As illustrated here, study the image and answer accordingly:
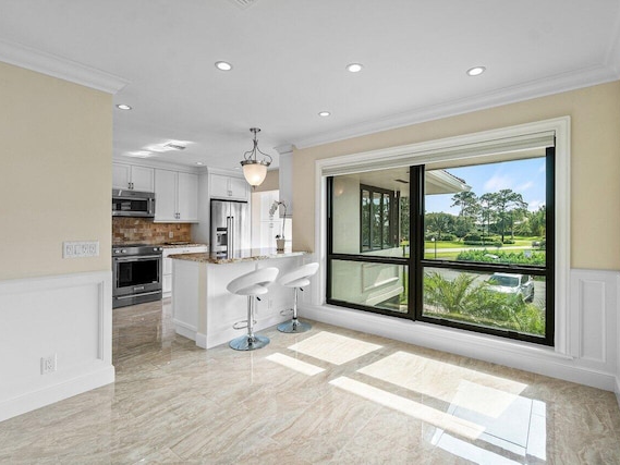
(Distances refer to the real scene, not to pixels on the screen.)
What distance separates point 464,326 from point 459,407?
46.5 inches

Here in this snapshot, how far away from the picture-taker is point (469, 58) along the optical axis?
229 cm

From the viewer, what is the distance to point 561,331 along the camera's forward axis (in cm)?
265

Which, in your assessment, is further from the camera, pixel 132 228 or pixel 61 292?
pixel 132 228

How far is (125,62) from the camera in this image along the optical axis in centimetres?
243

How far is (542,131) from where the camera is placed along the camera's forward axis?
2.71 m

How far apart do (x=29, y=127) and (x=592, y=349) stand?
4457mm

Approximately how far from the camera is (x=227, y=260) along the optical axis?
3301 millimetres

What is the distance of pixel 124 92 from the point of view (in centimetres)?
295

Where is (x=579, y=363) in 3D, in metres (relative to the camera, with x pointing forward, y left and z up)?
(2.58, -2.16, -1.05)

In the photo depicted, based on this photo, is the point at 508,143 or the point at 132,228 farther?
the point at 132,228

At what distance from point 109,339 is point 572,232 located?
383 cm

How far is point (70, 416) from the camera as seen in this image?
224cm

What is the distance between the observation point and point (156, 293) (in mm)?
5668

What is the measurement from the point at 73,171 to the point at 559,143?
12.5ft

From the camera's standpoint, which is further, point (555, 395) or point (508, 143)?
point (508, 143)

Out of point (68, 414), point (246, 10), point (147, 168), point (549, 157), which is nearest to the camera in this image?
point (246, 10)

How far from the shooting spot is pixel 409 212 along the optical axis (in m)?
3.67

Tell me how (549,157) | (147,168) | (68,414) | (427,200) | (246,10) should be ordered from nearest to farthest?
(246,10) < (68,414) < (549,157) < (427,200) < (147,168)

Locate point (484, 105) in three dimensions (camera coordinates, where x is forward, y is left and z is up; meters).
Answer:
(2.99, -1.61, 1.17)

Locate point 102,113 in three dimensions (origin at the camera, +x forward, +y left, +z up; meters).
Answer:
(2.67, 1.64, 0.94)

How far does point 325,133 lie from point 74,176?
267 cm

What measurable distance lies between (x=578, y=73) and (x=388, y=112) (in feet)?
5.10
